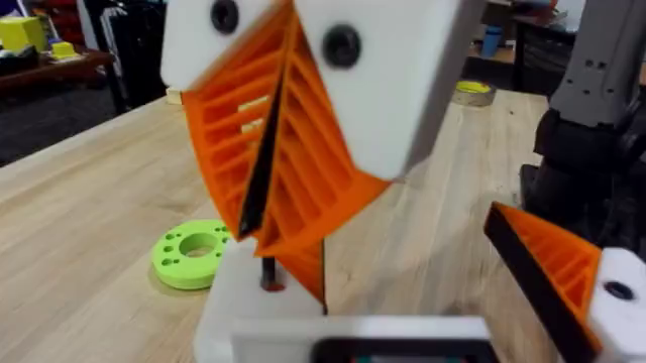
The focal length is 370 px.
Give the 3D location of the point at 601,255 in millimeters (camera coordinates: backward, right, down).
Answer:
(-161, 123, 31)

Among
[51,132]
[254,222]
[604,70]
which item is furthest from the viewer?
[51,132]

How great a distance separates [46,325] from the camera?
1.038 ft

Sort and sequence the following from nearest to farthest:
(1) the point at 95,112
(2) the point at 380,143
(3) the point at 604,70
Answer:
(2) the point at 380,143, (3) the point at 604,70, (1) the point at 95,112

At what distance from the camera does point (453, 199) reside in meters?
0.49

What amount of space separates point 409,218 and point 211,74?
367 mm

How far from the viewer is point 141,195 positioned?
0.48 meters

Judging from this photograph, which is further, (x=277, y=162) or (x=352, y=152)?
(x=277, y=162)

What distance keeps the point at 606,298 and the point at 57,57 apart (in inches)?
68.09

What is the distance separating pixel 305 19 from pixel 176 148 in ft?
1.77

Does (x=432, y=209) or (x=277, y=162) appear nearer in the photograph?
(x=277, y=162)

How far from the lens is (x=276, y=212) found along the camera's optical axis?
0.13 meters

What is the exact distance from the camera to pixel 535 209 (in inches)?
18.09

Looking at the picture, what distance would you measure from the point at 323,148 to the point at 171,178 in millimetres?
449

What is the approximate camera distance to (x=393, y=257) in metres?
0.40

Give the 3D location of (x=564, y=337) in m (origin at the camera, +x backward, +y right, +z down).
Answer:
(-0.140, 0.093, 0.058)

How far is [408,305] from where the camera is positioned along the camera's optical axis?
1.135 ft

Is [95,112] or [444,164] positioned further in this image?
[95,112]

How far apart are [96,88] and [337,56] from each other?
3906 millimetres

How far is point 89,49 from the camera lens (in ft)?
4.89

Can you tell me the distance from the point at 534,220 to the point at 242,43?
16.0 centimetres

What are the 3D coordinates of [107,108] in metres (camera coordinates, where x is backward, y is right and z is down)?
(-2.948, -1.706, -0.618)

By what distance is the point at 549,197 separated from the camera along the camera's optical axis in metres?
0.44
